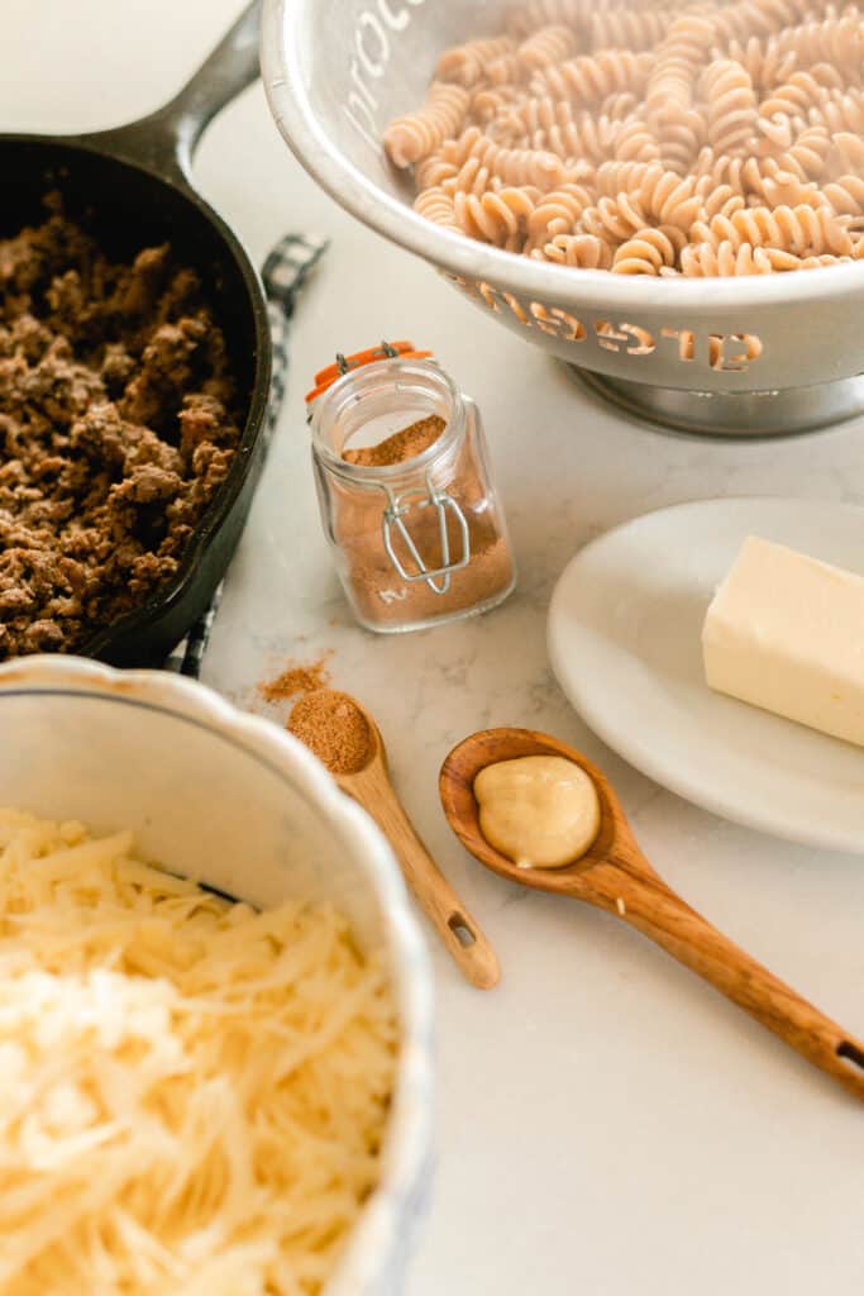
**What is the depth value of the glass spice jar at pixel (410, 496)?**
577 millimeters

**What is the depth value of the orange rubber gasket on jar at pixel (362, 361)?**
622 millimeters

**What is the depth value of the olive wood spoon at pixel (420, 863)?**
550 millimeters

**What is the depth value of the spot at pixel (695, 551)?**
591 millimeters

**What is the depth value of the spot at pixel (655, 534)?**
594 millimeters

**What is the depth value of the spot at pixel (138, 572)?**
580 millimeters

